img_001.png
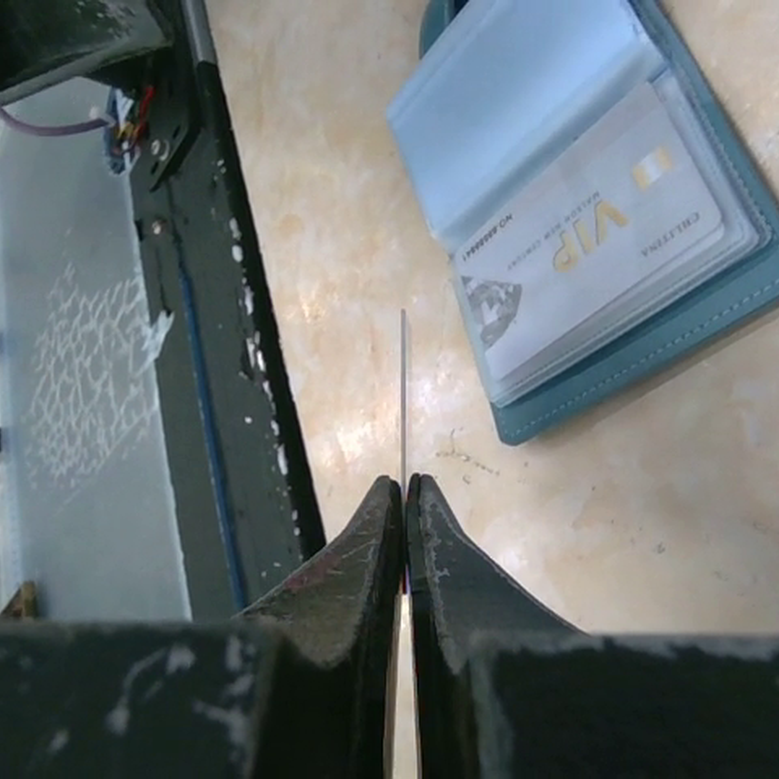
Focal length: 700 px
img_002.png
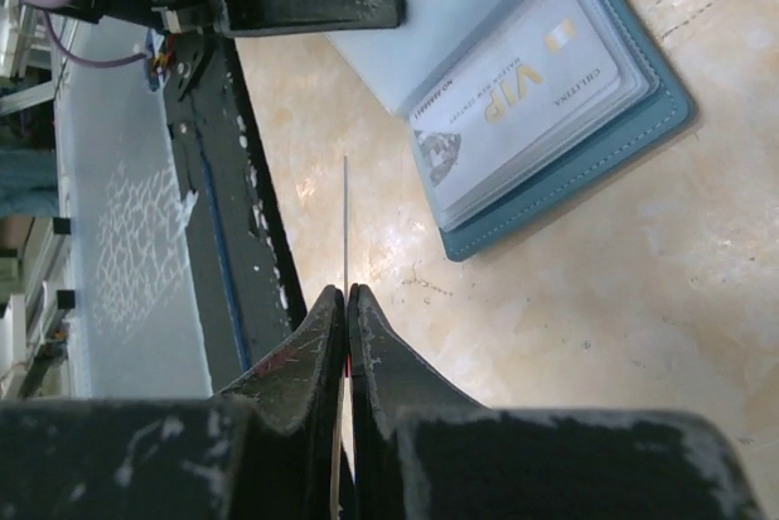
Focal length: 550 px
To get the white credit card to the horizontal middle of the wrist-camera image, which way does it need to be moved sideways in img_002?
left
